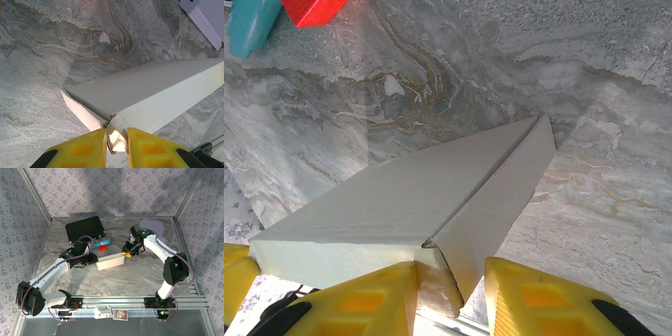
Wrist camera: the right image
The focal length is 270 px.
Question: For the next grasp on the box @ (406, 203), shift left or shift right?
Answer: Left

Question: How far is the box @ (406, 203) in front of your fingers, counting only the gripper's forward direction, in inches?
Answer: 1.5 in

